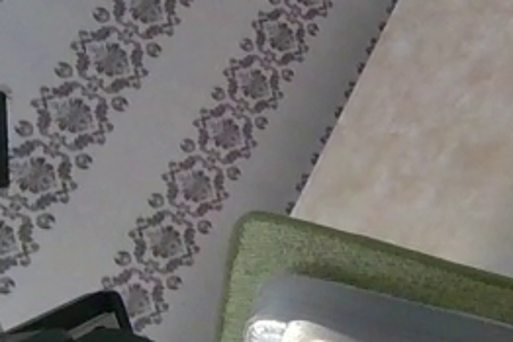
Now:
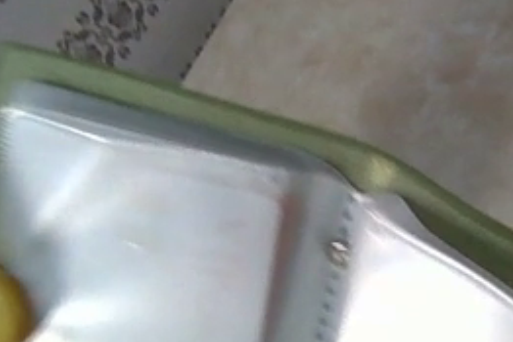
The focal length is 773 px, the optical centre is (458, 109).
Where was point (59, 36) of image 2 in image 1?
[226, 64]
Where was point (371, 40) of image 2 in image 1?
out of view
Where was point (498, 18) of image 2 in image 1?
out of view
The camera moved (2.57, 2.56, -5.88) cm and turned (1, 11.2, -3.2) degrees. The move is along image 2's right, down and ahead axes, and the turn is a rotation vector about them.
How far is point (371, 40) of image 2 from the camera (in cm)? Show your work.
Same point in image 1: out of view, so can't triangulate
Depth by eye: about 69.6 cm
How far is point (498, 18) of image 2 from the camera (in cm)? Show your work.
Same point in image 1: out of view, so can't triangulate
Depth by eye: about 63.1 cm
